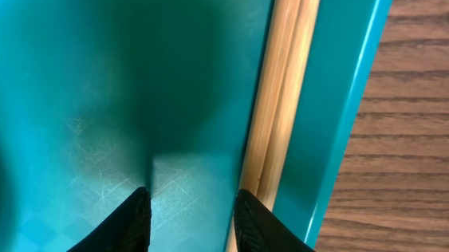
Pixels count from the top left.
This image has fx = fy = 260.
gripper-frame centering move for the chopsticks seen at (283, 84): right: 3.1 centimetres, up: 4.2 centimetres
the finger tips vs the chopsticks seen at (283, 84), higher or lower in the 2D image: lower
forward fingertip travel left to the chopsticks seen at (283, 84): 1.1 centimetres
